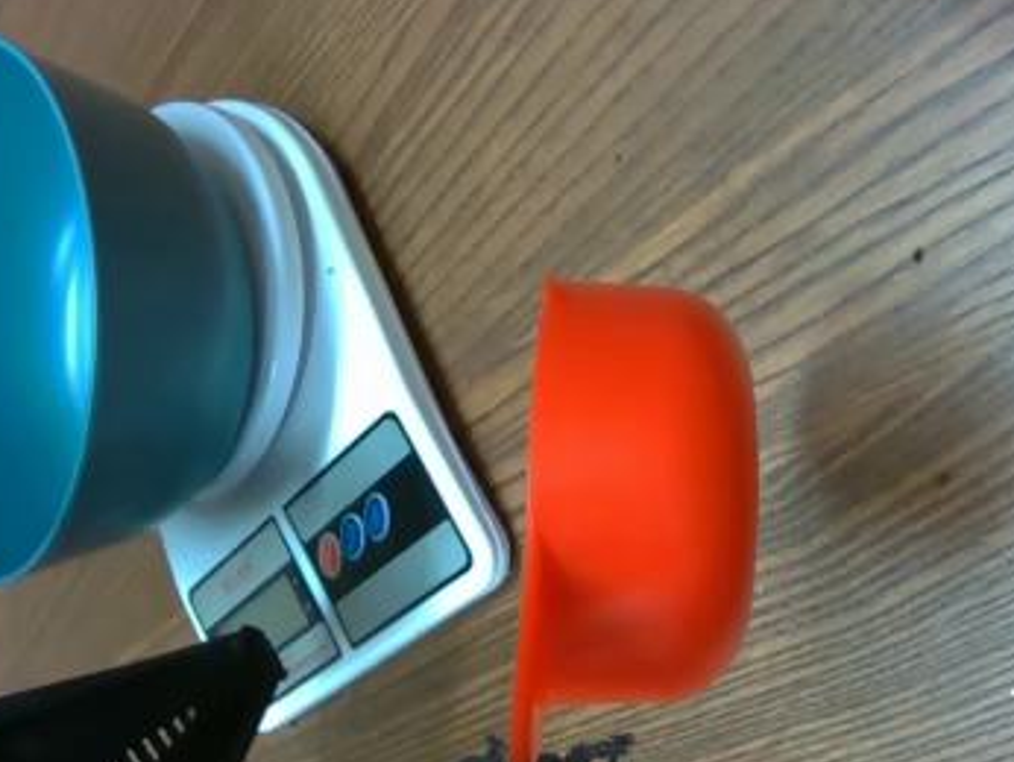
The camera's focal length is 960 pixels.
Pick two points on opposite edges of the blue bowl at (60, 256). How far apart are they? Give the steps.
Physical size ≈ 13.5 cm
Opposite edges: (65, 71), (65, 555)
Size in the image = 555 - 71 = 484 px
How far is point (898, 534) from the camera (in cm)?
22.2
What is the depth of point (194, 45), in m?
0.394
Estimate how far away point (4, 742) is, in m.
0.222
